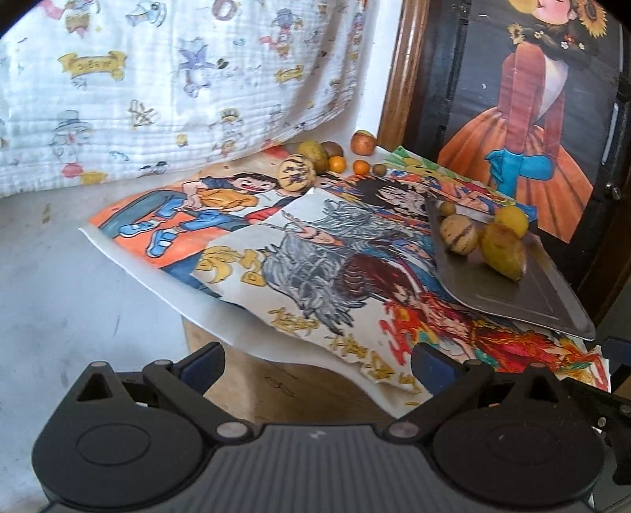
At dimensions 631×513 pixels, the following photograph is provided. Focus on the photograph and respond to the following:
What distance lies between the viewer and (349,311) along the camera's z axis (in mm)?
178

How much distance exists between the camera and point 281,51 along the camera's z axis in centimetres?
33.5

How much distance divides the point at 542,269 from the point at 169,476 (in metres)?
0.442

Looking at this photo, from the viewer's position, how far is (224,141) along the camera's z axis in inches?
13.34

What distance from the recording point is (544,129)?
2.131ft

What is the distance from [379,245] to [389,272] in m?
0.054

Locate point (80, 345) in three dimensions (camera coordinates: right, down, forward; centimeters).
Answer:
(-29.6, 9.1, 26.6)

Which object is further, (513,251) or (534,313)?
(513,251)

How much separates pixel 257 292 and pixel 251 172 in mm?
300

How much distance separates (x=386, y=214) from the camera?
362 mm

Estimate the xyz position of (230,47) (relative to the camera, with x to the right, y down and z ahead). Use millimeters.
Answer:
(-104, -269, 262)

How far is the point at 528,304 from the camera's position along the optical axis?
0.815 ft

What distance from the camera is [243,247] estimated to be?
228 mm

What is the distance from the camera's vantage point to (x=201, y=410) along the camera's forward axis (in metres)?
0.065

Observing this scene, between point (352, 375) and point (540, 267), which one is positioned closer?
point (352, 375)

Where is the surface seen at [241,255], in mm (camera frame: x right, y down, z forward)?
(-57, -12, 214)

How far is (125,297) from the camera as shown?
316 mm

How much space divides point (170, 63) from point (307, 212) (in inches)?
9.06

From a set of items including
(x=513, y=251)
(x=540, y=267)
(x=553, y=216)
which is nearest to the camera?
(x=513, y=251)

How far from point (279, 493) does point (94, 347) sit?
0.381m

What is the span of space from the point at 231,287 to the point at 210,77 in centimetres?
26.0

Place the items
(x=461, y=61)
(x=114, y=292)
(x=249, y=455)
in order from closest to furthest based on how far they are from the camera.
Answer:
(x=249, y=455) → (x=114, y=292) → (x=461, y=61)
